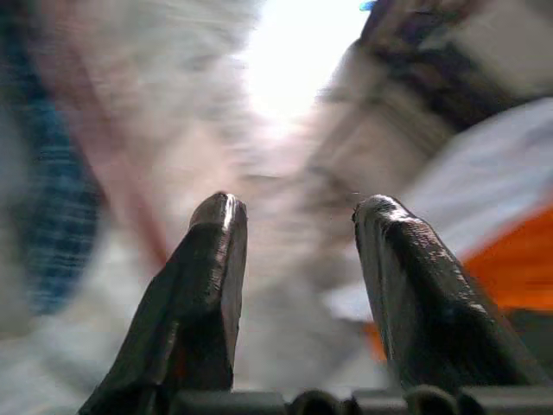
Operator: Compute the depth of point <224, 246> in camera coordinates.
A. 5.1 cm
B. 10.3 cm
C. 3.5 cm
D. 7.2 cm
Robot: D. 7.2 cm
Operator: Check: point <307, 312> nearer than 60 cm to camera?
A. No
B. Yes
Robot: A. No
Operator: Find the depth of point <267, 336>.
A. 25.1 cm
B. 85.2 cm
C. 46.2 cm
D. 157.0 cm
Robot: B. 85.2 cm
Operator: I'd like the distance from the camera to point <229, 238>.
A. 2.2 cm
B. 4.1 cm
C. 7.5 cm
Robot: C. 7.5 cm
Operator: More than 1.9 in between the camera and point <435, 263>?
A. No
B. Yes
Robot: B. Yes
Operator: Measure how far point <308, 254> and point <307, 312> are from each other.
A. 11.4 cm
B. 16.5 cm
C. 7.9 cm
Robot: B. 16.5 cm
